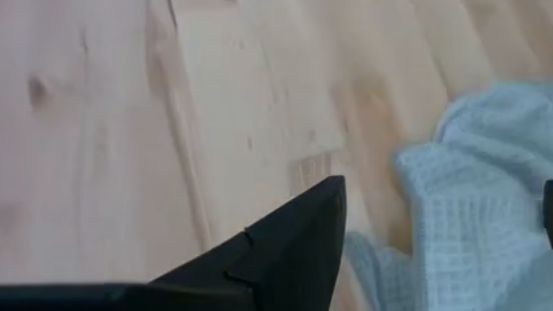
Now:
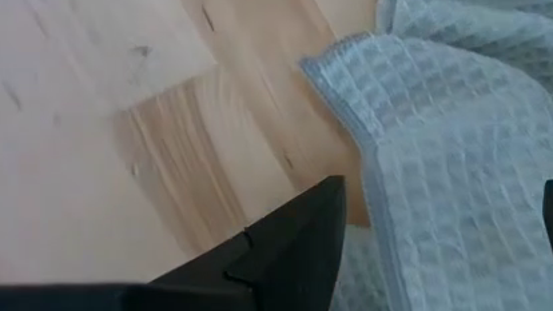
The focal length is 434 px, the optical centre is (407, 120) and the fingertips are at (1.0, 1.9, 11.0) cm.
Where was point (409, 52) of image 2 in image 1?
[447, 153]
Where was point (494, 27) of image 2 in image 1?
[498, 150]
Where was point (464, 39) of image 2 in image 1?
[480, 153]
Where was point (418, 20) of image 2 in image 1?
[456, 140]
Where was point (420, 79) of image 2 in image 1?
[452, 169]
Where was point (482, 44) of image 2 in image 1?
[490, 158]
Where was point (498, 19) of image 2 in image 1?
[501, 146]
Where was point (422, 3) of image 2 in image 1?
[460, 132]
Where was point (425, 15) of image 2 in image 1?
[460, 138]
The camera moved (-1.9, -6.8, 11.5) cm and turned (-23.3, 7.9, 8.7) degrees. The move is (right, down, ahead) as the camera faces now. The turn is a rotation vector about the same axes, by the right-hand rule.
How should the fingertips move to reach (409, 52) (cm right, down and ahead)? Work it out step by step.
Same point in image 1: (447, 153)
Lens distortion: small
With the camera's turn undone = (447, 153) rotated by (23.3, -7.9, -8.7) degrees = (378, -31)
Disparity in y = -31 - 52 = -83 px
Pixels from centre = -31 - 120 = -151 px
Depth = (focal length · move down - pixels from centre · move ahead) / disparity = (434 · (-6.8) - (-151) · 11.5) / (-83) = (-2951.2 - (-1736.5)) / (-83) = -1214.7 / (-83) = 14.6 cm
Right of the camera = (x - centre x) · depth / focal length = (409 - 407) · 14.6 / 434 = 0.1 cm
Down from the camera = (y - centre y) · depth / focal length = (52 - 120) · 14.6 / 434 = -2.3 cm
Offset = (right, down, depth) - fingertips = (0.1, -2.3, 14.6) - (1.0, 1.9, 11.0) = (-0.9, -4.2, 3.6) cm
Between the fingers? no
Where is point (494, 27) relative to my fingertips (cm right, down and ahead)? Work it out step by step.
Same point in image 1: (498, 150)
Lens distortion: small
With the camera's turn undone = (498, 150) rotated by (23.3, -7.9, -8.7) degrees = (430, -41)
Disparity in y = -41 - 27 = -68 px
Pixels from centre = -41 - 120 = -161 px
Depth = (focal length · move down - pixels from centre · move ahead) / disparity = (434 · (-6.8) - (-161) · 11.5) / (-68) = (-2951.2 - (-1851.5)) / (-68) = -1099.7 / (-68) = 16.2 cm
Right of the camera = (x - centre x) · depth / focal length = (494 - 407) · 16.2 / 434 = 3.2 cm
Down from the camera = (y - centre y) · depth / focal length = (27 - 120) · 16.2 / 434 = -3.5 cm
Offset = (right, down, depth) - fingertips = (3.2, -3.5, 16.2) - (1.0, 1.9, 11.0) = (2.2, -5.4, 5.2) cm
Between the fingers? no
